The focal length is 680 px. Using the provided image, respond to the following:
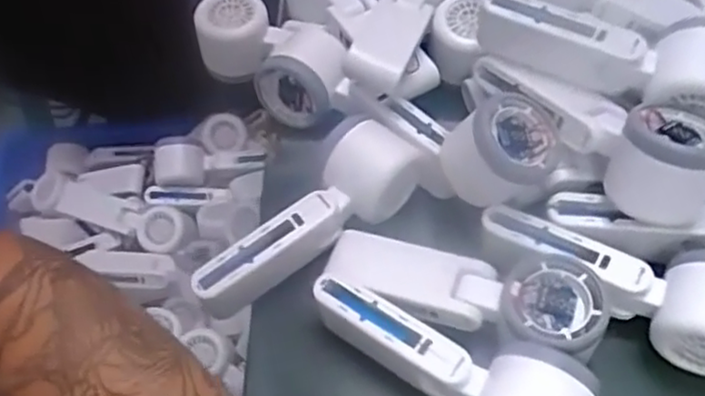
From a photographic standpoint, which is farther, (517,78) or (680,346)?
(517,78)

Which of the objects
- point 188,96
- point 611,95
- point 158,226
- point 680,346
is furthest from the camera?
point 188,96

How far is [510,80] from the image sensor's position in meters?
0.439

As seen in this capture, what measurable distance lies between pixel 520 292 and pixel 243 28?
0.945ft

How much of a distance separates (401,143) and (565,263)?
12.9cm

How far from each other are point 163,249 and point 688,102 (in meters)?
0.546

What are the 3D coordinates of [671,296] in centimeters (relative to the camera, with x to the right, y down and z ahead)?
(17.9, 5.5, 38.4)

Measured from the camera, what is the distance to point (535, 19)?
419 millimetres

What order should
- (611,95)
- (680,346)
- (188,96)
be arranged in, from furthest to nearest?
(188,96) > (611,95) > (680,346)

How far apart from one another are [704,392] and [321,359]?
228 millimetres

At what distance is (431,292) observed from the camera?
403 mm

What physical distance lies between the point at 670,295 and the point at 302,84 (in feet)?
0.883

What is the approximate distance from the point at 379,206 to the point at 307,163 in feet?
0.193

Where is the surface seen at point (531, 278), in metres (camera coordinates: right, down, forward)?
(0.101, 0.045, 0.384)

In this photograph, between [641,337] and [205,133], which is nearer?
[641,337]

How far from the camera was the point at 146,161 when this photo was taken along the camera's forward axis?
0.870 meters

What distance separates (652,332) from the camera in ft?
1.281

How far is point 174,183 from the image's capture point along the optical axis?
0.788 m

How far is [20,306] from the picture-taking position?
0.318 metres

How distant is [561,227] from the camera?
41.7 cm

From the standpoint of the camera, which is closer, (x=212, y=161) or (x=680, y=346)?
(x=680, y=346)

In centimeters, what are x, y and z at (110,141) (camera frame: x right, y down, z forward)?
(-31.3, -7.3, 88.5)

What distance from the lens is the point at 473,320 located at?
40.2 centimetres
